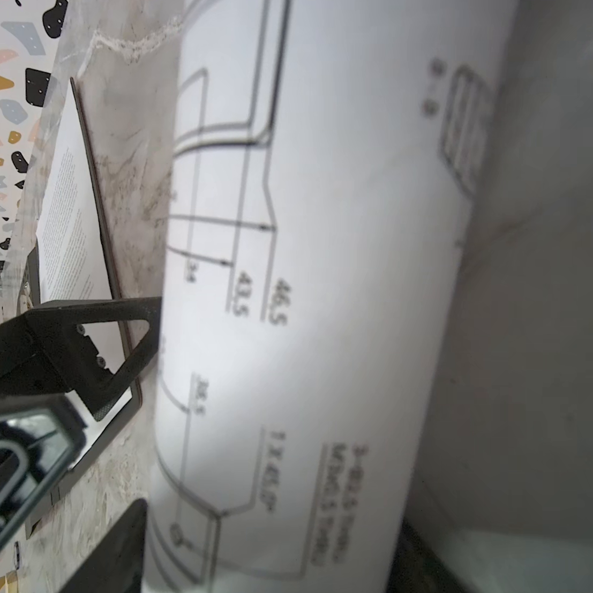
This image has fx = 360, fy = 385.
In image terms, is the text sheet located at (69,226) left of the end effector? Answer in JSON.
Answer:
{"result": true}
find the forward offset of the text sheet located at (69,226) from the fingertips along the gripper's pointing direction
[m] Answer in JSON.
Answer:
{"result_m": 0.281}
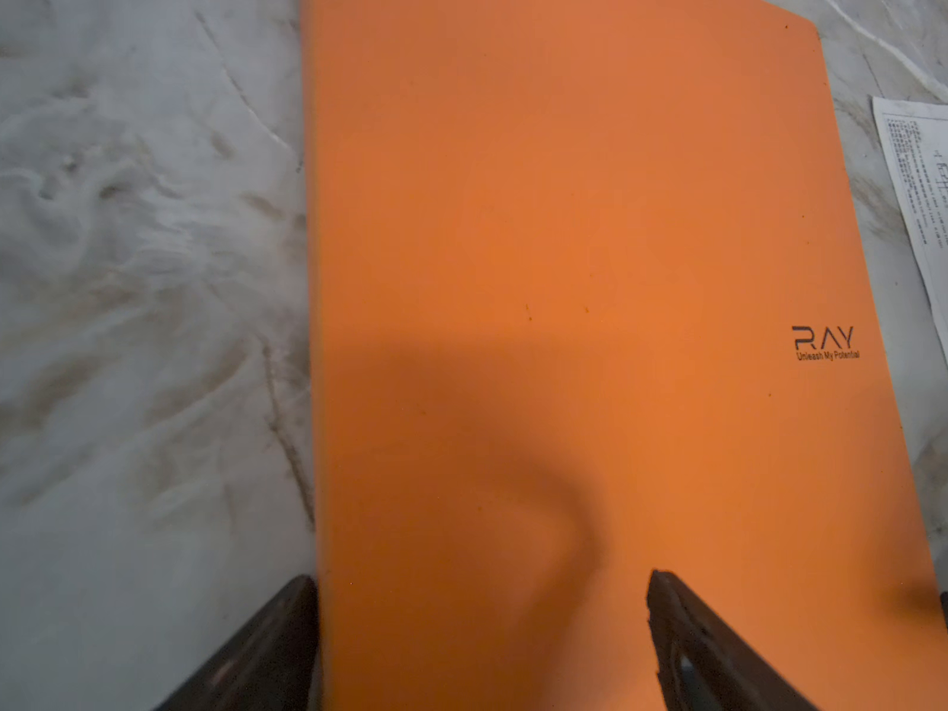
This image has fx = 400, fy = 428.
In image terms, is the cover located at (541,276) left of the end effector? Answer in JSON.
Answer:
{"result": false}
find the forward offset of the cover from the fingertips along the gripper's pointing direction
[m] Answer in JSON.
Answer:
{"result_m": 0.054}
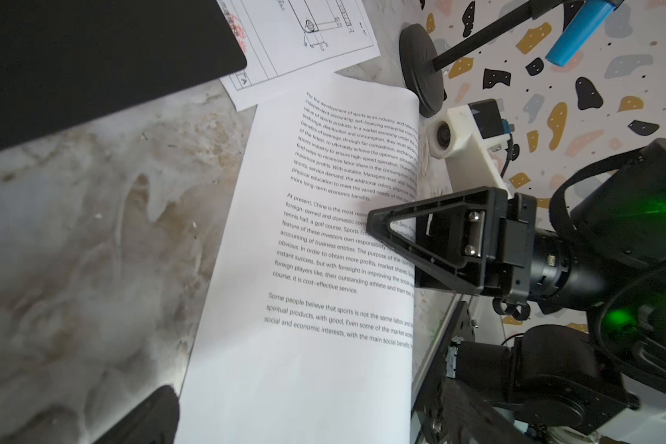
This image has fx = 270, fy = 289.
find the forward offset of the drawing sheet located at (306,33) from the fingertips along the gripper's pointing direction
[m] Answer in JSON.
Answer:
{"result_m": 0.204}
